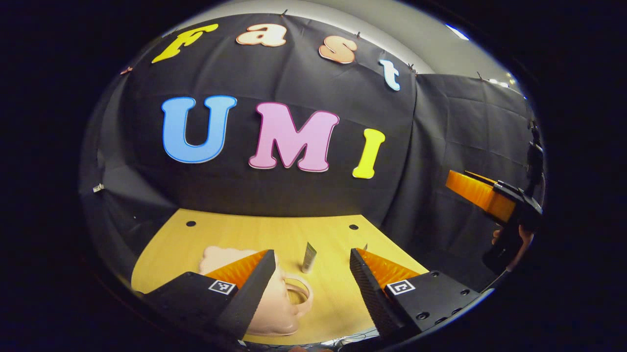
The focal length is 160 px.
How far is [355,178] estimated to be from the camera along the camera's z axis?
82.5 centimetres

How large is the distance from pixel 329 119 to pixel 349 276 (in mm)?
740

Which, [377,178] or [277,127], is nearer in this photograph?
[277,127]

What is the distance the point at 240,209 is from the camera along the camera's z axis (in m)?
0.712

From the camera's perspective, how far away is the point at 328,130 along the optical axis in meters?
0.682

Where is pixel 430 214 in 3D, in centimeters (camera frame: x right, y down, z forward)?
(75.8, 26.4, 78.1)

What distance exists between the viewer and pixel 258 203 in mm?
730

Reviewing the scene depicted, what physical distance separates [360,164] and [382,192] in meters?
0.290

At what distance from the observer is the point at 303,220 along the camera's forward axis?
0.811 m

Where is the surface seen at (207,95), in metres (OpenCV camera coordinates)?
(-0.450, -0.407, 0.462)

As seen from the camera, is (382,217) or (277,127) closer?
(277,127)

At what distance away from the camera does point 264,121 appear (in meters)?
0.594

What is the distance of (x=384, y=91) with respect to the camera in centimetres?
69.7

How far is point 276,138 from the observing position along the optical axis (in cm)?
63.3

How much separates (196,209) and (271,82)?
2.592ft

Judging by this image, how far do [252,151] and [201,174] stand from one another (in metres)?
0.281

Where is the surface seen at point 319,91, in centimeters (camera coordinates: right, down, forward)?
(3.0, -45.7, 61.3)

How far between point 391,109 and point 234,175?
928 mm

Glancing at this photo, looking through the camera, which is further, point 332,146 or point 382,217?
point 382,217

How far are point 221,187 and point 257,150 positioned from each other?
0.272 metres

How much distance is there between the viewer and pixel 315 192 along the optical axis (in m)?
0.788
